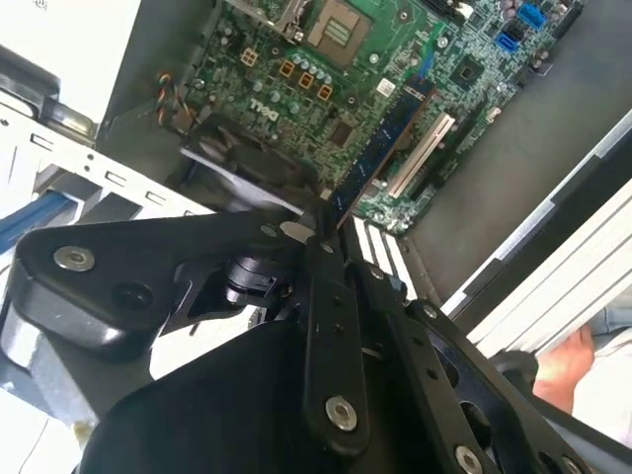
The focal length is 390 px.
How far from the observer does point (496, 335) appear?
1.628 feet

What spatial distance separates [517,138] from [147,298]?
32.3 centimetres

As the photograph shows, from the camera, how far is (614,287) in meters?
0.46

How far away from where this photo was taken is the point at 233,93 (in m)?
0.33

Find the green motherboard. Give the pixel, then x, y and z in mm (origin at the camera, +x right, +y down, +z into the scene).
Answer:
[297,69], at (-15, -139, 325)

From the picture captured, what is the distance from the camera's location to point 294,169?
0.968 ft

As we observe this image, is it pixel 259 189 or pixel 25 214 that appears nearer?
pixel 259 189

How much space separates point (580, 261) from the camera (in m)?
0.44

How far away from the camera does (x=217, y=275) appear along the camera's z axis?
0.10 meters

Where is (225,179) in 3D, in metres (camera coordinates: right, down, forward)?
(-0.052, -0.033, 0.225)

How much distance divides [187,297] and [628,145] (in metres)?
0.23

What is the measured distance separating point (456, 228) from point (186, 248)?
28.7 centimetres

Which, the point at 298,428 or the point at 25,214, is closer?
the point at 298,428

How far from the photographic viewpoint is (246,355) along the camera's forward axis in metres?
0.08

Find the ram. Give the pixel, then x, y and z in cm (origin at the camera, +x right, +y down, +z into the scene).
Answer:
(380,148), at (2.3, -3.1, 14.0)

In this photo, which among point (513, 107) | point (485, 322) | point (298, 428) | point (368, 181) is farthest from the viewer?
point (485, 322)

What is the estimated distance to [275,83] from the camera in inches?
13.02

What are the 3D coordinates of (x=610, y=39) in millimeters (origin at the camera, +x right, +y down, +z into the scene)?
(206, -138, 271)

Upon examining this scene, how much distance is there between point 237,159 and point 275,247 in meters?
0.15
